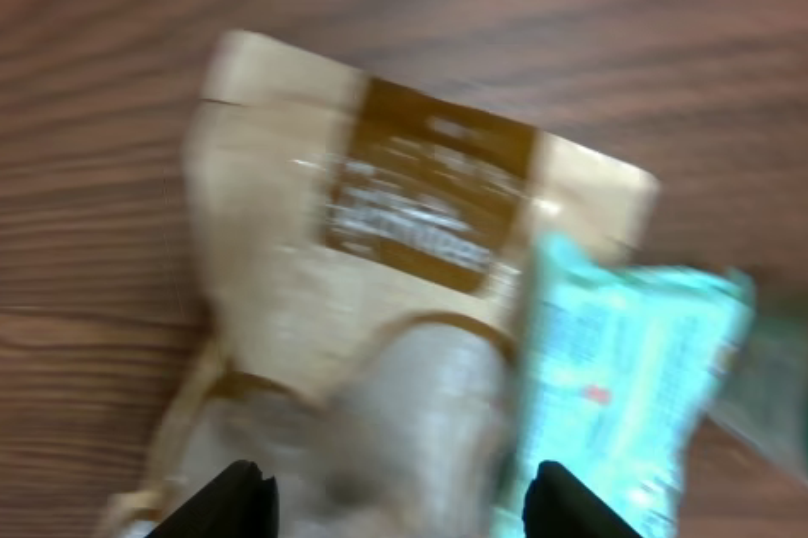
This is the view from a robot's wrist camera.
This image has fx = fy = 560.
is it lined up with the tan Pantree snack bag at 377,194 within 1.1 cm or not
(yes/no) no
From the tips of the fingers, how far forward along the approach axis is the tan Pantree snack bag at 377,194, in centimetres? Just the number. 10.1
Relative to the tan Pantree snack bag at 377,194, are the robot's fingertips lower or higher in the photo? lower
